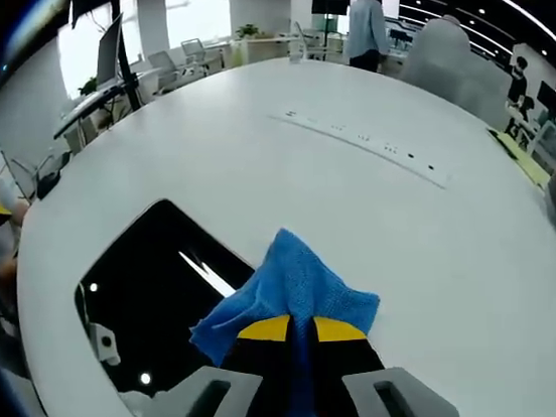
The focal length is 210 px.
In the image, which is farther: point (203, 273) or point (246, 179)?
point (246, 179)

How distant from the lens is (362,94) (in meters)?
0.45

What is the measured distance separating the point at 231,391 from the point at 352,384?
3.9 cm

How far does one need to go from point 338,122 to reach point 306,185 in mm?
173

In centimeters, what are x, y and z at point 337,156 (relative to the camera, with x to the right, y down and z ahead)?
(7.6, -6.7, 25.9)

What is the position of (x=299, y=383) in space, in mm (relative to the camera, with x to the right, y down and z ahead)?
(10, 93, 85)

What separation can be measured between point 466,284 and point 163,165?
0.40m

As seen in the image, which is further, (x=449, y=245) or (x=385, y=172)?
(x=385, y=172)

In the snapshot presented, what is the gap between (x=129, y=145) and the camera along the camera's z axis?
34.0 cm

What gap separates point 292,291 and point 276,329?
31mm

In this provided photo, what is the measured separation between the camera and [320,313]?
0.11 meters

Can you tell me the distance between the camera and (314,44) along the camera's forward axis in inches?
117.83

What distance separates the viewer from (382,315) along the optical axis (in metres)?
0.13

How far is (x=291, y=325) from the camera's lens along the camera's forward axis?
103 millimetres

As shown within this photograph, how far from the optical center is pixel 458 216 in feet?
0.62

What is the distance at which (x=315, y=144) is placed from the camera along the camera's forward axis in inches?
10.98

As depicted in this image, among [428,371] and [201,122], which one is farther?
[201,122]

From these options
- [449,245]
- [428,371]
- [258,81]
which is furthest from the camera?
[258,81]

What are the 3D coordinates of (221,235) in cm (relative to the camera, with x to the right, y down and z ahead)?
(-5.2, 2.4, 18.7)

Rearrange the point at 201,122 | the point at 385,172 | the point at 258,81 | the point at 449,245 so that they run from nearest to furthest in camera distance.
the point at 449,245 < the point at 385,172 < the point at 201,122 < the point at 258,81

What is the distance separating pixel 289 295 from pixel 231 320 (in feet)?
0.13

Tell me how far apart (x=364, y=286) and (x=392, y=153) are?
20.7 cm

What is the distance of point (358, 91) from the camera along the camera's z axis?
1.507ft
